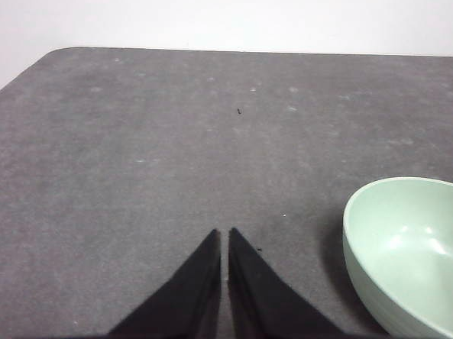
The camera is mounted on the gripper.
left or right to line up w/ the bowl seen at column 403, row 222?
right
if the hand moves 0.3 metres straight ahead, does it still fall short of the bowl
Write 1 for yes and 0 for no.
0
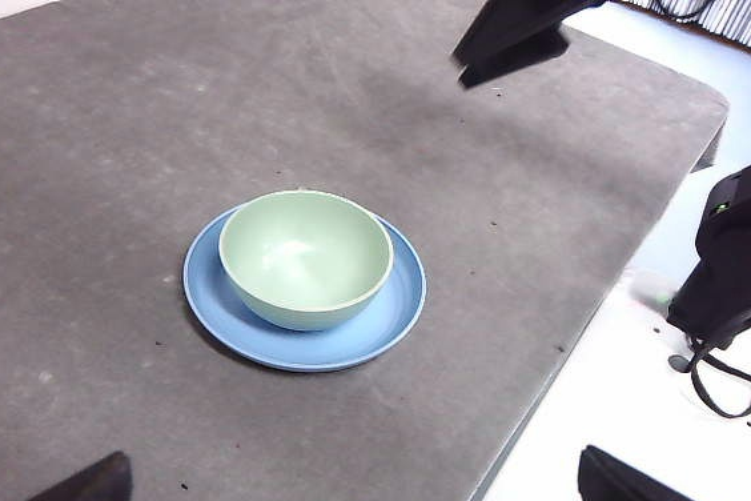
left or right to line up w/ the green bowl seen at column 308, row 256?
left
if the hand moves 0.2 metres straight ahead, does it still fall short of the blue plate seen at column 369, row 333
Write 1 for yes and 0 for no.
1
